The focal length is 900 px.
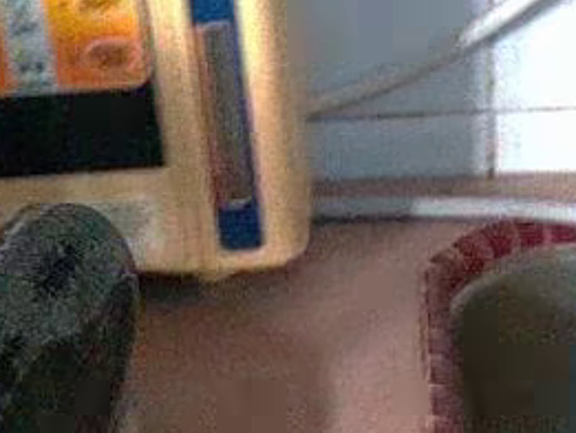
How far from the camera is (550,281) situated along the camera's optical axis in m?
0.43

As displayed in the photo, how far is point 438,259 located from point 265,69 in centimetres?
13.0

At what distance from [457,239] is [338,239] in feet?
0.19

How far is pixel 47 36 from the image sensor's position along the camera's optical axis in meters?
0.33

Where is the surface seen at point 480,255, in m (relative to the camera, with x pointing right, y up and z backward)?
(0.092, -0.018, -0.419)

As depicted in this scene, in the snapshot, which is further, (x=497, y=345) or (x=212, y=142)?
(x=497, y=345)

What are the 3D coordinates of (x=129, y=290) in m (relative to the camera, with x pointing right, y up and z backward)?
(-0.017, -0.008, -0.098)

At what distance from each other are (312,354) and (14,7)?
6.43 inches

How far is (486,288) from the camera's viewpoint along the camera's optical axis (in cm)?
40.9

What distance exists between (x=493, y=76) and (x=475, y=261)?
0.407ft

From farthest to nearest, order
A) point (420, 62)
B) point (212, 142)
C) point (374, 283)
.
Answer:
1. point (420, 62)
2. point (374, 283)
3. point (212, 142)

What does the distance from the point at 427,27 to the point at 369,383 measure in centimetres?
23.6

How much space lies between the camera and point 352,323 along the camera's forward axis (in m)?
0.36

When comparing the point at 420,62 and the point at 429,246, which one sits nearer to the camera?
the point at 429,246

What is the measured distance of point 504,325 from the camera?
41.8 cm

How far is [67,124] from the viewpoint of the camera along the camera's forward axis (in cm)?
33.8

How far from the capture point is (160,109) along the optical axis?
1.098 feet

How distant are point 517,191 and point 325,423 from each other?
9.27 inches

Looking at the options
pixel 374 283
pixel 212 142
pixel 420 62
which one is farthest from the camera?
pixel 420 62

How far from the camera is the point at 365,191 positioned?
0.48 meters

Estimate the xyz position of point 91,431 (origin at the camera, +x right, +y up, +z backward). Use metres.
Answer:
(-0.018, -0.020, -0.086)

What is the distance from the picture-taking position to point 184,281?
401mm
